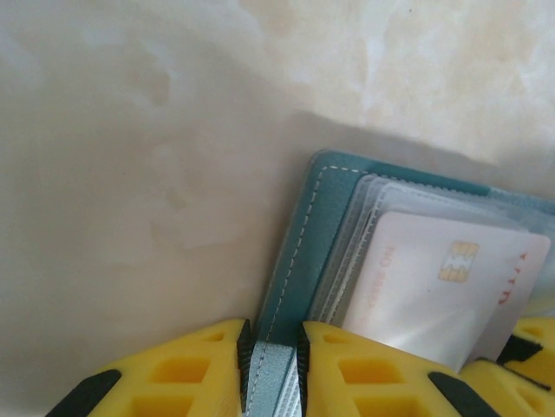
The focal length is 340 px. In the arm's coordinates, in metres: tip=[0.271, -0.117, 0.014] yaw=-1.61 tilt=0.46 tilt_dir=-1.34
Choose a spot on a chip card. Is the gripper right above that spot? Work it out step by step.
Chip card: pixel (434, 287)
Spot straight below the gripper: (274, 336)
Offset right in the picture: about 0.046 m
Offset up in the picture: about 0.010 m
Picture right, in the arm's axes = (cos(yaw), sin(yaw)) = (cos(-1.61), sin(-1.61)) = (-0.039, -0.999)
Picture up, in the arm's axes = (-sin(yaw), cos(yaw)) = (0.999, -0.039)
Move = offset right * picture right + offset up * picture up = 0.046 * (-0.039, -0.999) + 0.010 * (0.999, -0.039) = (0.008, -0.046) m
Goal = tip + move = (0.271, -0.117) + (0.008, -0.046) = (0.279, -0.163) m
Distance to move = sqrt(0.008^2 + (-0.046)^2) = 0.047 m
Lined up (within 0.02 m)? 0.047 >= 0.02, so no
